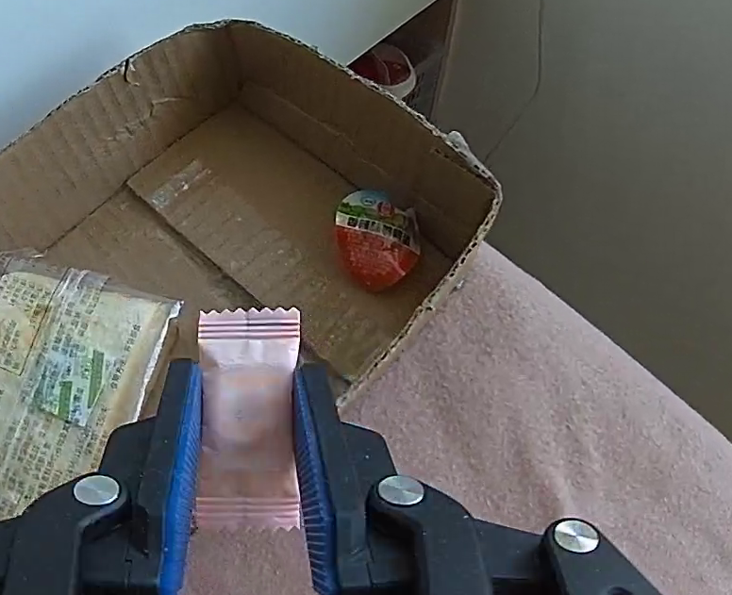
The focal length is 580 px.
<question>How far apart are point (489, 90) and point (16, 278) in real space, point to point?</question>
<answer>65.9 cm</answer>
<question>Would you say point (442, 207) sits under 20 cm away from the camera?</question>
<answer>no</answer>
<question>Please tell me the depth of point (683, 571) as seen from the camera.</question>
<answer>21.4 cm</answer>
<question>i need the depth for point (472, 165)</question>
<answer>21.6 cm</answer>
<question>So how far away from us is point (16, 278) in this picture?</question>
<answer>19.4 cm</answer>
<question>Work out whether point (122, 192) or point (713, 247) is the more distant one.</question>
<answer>point (713, 247)</answer>
